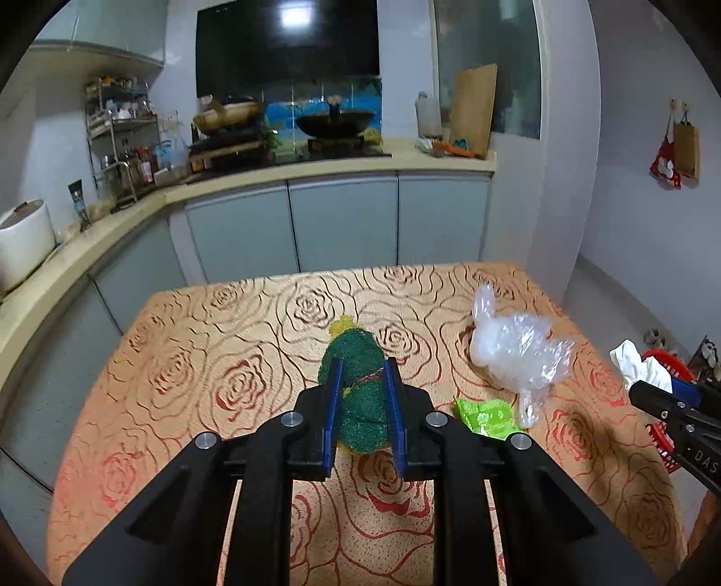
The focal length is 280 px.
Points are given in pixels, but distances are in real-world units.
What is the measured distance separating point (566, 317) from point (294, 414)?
385 mm

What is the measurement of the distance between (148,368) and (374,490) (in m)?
0.29

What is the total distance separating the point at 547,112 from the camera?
1.738ft

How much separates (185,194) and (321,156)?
48.9 cm

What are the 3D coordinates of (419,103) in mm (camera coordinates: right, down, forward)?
(302, -992, 1130)

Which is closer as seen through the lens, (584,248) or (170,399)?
(170,399)

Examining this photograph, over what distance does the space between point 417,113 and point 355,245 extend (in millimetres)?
863

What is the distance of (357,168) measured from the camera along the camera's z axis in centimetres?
81.8

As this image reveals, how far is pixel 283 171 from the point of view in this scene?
0.78 meters

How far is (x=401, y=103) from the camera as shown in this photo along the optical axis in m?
1.15

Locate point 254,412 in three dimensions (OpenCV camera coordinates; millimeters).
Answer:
(-96, 103, 225)

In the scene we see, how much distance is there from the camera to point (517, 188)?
2.557 ft

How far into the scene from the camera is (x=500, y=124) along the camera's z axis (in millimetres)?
767

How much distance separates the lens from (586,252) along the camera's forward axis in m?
1.69

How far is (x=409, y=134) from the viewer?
1256 millimetres

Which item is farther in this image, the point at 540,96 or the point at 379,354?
the point at 540,96

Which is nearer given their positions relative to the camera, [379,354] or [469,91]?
[379,354]
